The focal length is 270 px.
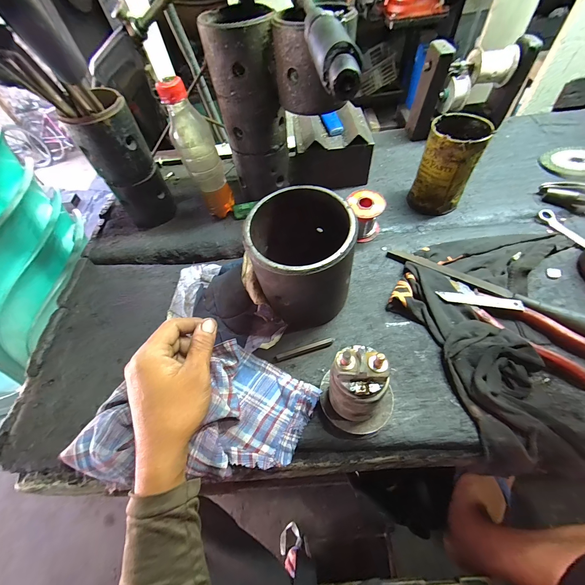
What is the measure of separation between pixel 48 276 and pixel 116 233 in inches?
7.14

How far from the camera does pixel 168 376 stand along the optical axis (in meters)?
0.250

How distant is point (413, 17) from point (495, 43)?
42.5 centimetres

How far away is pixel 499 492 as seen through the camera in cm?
51.1

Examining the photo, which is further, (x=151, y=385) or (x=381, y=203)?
(x=381, y=203)

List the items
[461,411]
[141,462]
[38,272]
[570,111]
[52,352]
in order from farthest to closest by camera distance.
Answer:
[570,111] > [38,272] > [52,352] > [461,411] > [141,462]

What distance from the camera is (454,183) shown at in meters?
0.377

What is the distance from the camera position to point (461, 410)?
275 millimetres

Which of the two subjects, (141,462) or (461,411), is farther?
(461,411)

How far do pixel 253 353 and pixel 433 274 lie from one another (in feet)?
0.817

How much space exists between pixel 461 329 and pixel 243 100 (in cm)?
37.7

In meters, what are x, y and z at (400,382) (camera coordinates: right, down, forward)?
(0.120, 0.100, 0.300)

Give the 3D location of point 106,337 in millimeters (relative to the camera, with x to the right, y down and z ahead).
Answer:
(-250, 60, 363)

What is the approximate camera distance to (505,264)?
35.4 centimetres

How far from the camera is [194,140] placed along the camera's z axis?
361mm

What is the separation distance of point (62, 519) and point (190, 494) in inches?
41.88

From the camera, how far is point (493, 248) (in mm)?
381

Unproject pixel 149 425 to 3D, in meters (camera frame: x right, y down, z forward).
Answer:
(-0.125, 0.117, 0.237)

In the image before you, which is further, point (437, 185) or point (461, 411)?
point (437, 185)

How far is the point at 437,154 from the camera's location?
359mm

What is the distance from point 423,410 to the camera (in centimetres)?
27.9

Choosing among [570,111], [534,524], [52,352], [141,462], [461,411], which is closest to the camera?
[141,462]

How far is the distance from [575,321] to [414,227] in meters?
0.214
